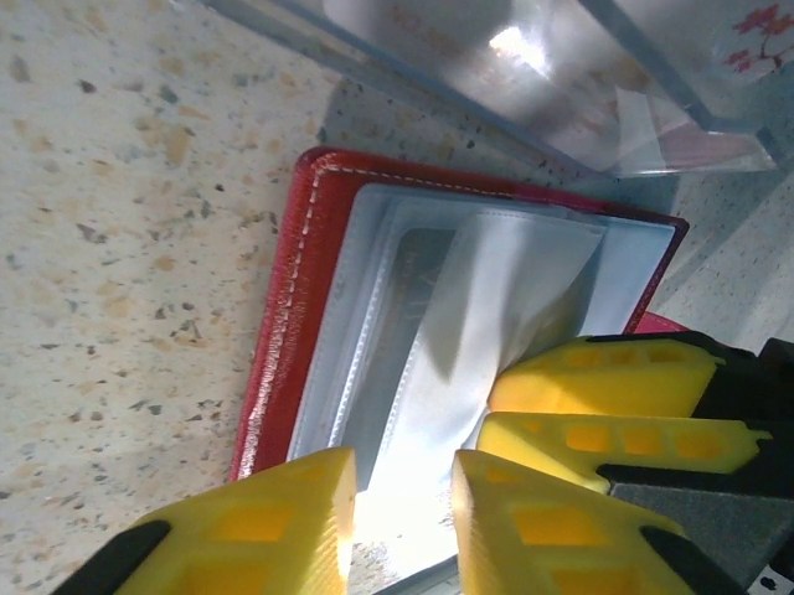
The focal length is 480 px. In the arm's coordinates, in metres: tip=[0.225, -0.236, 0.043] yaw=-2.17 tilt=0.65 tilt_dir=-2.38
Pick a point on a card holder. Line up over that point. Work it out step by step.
Card holder: at (295, 285)
Where the gripper would land: (340, 399)
Offset right in the image ≈ -0.005 m
Offset up in the image ≈ 0.033 m
Image right, in the arm's axes = (cos(yaw), sin(yaw)) = (cos(-2.17), sin(-2.17)) = (-0.564, -0.826)
Image up, in the arm's axes = (-sin(yaw), cos(yaw)) = (0.826, -0.564)
Move = offset right × image right + offset up × image up = -0.005 × (-0.564, -0.826) + 0.033 × (0.826, -0.564) = (0.030, -0.014) m
Goal = tip + move = (0.225, -0.236) + (0.030, -0.014) = (0.255, -0.250) m
Distance to move = √(0.030² + (-0.014)²) = 0.033 m
Lined up to begin with (within 0.02 m)? 0.033 ≥ 0.02, so no
